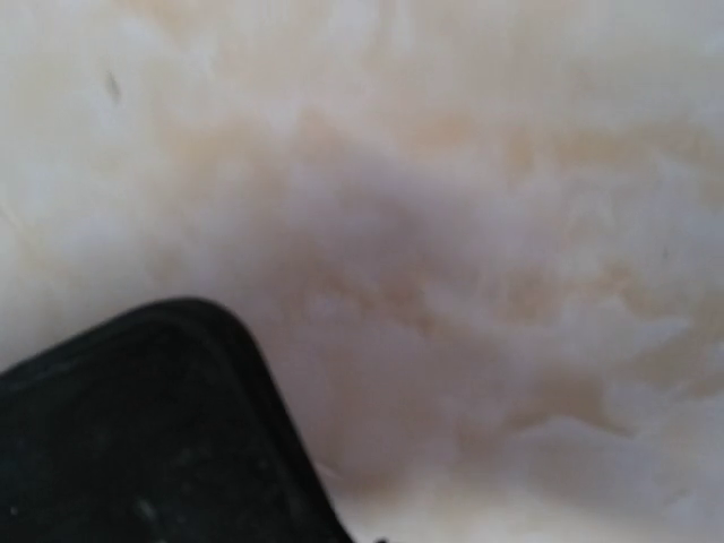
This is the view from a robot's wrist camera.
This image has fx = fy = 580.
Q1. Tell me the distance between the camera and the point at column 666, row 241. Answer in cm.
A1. 11.6 cm

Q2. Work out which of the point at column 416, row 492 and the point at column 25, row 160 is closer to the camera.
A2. the point at column 416, row 492

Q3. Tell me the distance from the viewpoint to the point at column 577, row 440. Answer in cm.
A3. 12.0 cm

